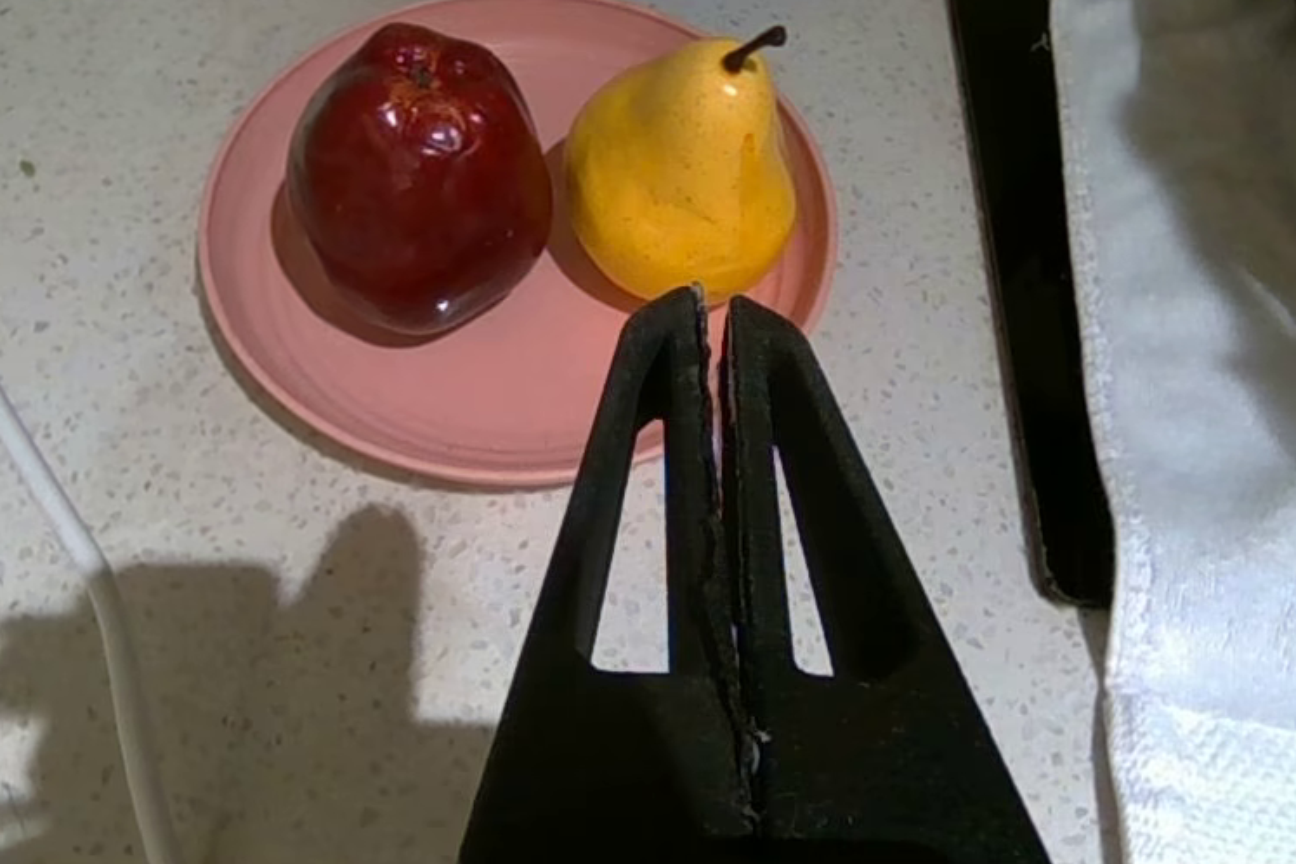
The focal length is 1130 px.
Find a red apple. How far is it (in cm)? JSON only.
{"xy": [420, 193], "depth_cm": 28.8}
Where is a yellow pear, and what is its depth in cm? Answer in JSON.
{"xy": [675, 155], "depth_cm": 30.7}
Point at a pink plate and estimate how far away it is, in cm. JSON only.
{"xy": [458, 406], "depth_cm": 33.2}
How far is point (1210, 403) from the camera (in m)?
0.35
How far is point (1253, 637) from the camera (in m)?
0.31
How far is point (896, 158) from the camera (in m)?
0.41
